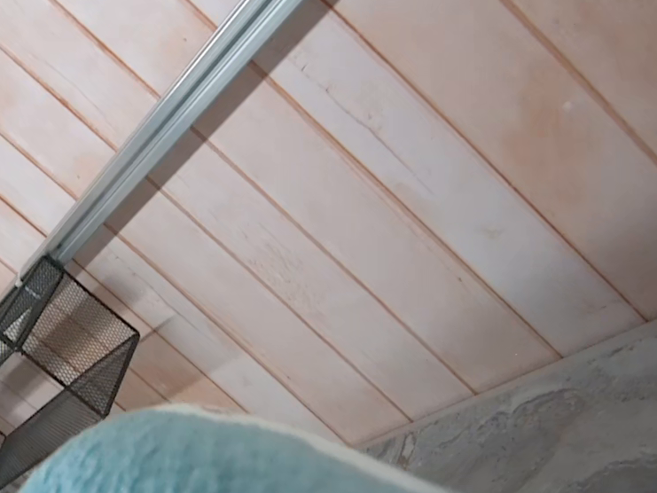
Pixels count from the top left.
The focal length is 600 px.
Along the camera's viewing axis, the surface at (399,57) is 49.6 centimeters out.
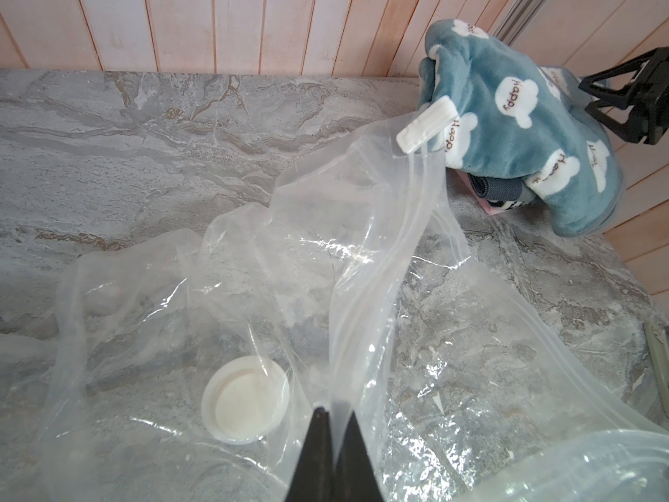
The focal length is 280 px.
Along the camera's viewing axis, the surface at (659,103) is 34.6 centimeters out.
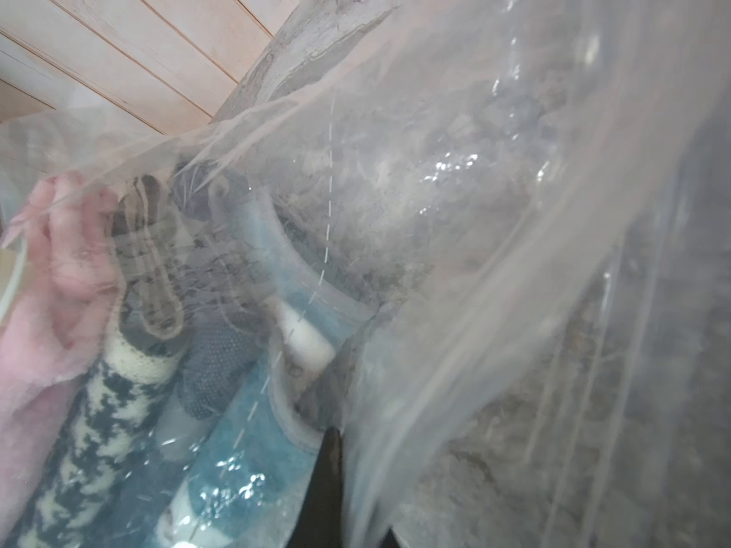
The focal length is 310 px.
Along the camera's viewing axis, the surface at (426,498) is 11.9 centimeters out.
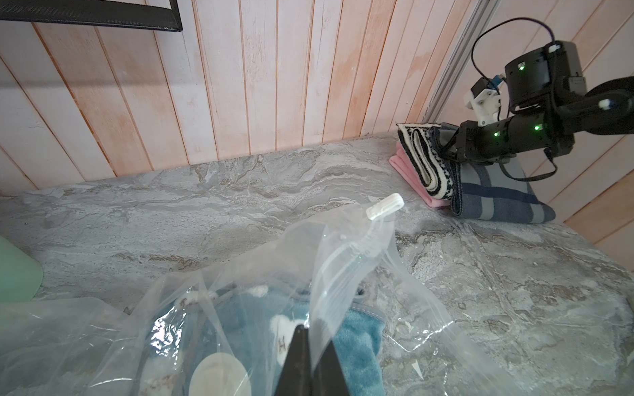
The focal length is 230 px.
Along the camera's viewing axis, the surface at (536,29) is 54.7 centimeters out.
